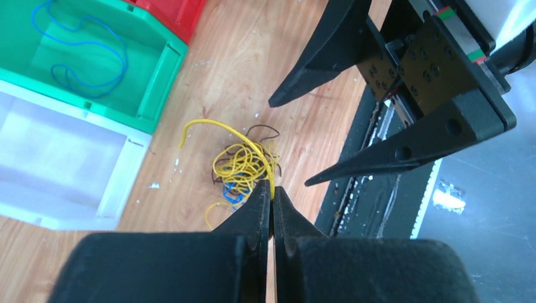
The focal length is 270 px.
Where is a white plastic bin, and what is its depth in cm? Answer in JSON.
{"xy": [73, 154], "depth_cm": 33.8}
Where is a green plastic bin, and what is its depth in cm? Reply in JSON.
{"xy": [146, 57], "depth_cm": 36.0}
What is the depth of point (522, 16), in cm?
10.8
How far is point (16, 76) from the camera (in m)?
0.262
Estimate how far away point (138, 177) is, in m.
0.354
